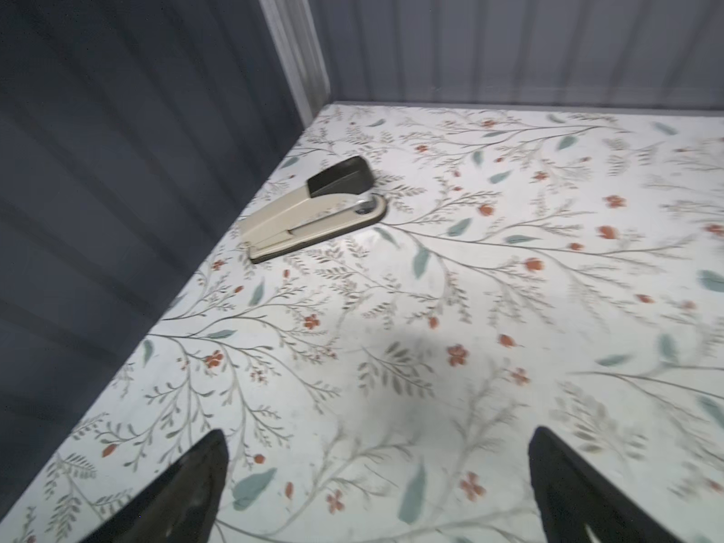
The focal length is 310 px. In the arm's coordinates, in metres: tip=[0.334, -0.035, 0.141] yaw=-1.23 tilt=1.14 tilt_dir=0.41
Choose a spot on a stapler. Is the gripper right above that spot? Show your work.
Stapler: pixel (333, 206)
Spot straight below the gripper: (405, 489)
Offset right in the image ≈ -0.055 m
Offset up in the image ≈ 0.219 m
Image right, in the arm's axes = (cos(yaw), sin(yaw)) = (cos(-1.23), sin(-1.23)) = (0.334, -0.942)
Image up, in the arm's axes = (-sin(yaw), cos(yaw)) = (0.942, 0.334)
Move = offset right × image right + offset up × image up = -0.055 × (0.334, -0.942) + 0.219 × (0.942, 0.334) = (0.188, 0.125) m
New position = tip + move = (0.334, -0.035) + (0.188, 0.125) = (0.522, 0.090) m
Distance to move = √(0.188² + 0.125²) = 0.226 m
Lined up (within 0.02 m)? 0.226 ≥ 0.02, so no
